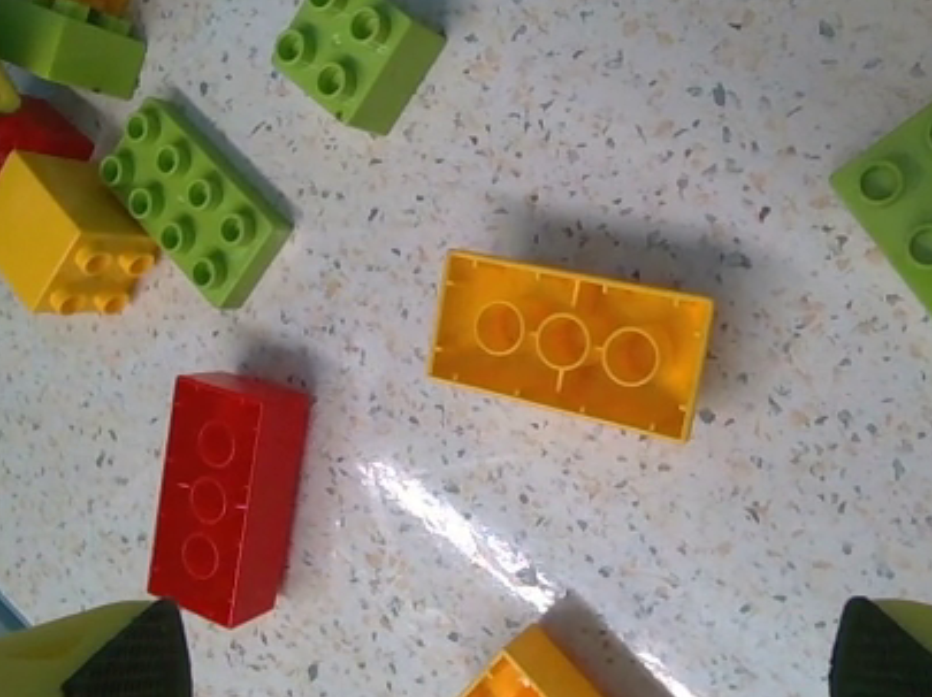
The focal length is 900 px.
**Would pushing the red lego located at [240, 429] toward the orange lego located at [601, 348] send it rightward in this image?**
Yes.

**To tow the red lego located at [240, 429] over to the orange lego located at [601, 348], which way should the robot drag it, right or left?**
Right.

